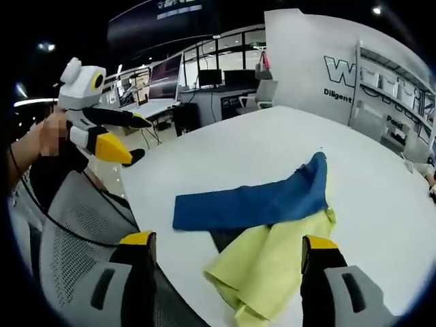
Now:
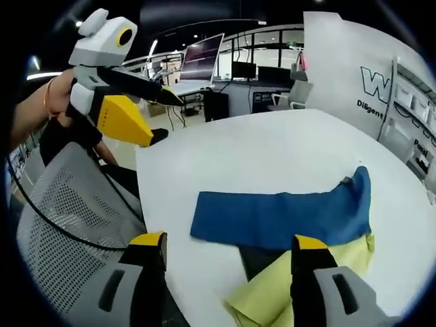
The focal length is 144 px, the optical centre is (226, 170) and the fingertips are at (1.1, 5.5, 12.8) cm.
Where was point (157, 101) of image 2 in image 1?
[131, 126]
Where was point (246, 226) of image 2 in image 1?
[215, 215]
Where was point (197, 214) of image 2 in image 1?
[176, 212]
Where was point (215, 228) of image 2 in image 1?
[191, 220]
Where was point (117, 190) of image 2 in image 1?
[113, 205]
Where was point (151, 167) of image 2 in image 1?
[136, 182]
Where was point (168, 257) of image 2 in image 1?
[156, 253]
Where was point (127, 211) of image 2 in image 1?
[123, 220]
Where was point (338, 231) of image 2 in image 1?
[292, 209]
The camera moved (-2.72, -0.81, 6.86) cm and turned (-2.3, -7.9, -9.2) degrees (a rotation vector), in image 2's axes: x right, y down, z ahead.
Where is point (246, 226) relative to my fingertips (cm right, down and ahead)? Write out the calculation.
In image 1: (215, 215)
Lens distortion: too large to triangulate
Depth ≈ 19.1 cm
Right of the camera ≈ 2.9 cm
Down from the camera ≈ 7.9 cm
Offset = (right, down, depth) − fingertips = (2.9, 7.9, 19.1) − (1.1, 5.5, 12.8) = (1.8, 2.4, 6.3) cm
Between the fingers? no
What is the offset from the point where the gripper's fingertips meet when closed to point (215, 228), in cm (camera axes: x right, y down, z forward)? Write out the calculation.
In image 1: (191, 220)
Lens distortion: small
Without the rotation = (191, 220) rotated by (2.3, 7.9, 9.2) degrees = (205, 208)
Shift in y = 208 − 228 = -20 px
Pixels from centre = 208 − 170 = 38 px
Depth = (focal length × move down − pixels from centre × move ahead) ÷ shift = (144 × (-0.81) − 38 × 6.86) ÷ (-20) = (-116.64 − 260.68) ÷ (-20) = -377.32 ÷ (-20) = 18.9 cm
Right of the camera ≈ -1.4 cm
Down from the camera ≈ 8.0 cm
Offset = (right, down, depth) − fingertips = (-1.4, 8.0, 18.9) − (1.1, 5.5, 12.8) = (-2.5, 2.5, 6.1) cm
Between the fingers? no
